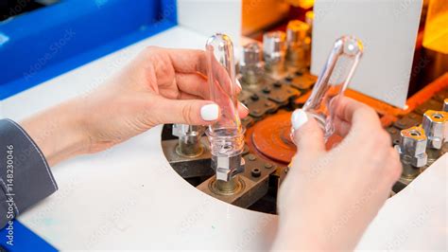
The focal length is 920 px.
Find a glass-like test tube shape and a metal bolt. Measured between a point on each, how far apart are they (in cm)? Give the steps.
Glass-like test tube shape: pixel (228, 105), depth: about 89.8 cm
Metal bolt: pixel (413, 147), depth: about 91.4 cm
Gap across the image: about 18.8 cm
Depth gap = 91.4 - 89.8 = 1.6 cm
Straight-line distance = sqrt(gap across the image^2 + depth gap^2) = sqrt(18.8^2 + 1.6^2) = 18.9 cm
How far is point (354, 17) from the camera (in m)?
1.043
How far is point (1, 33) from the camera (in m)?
1.102
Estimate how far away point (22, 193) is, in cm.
89.9
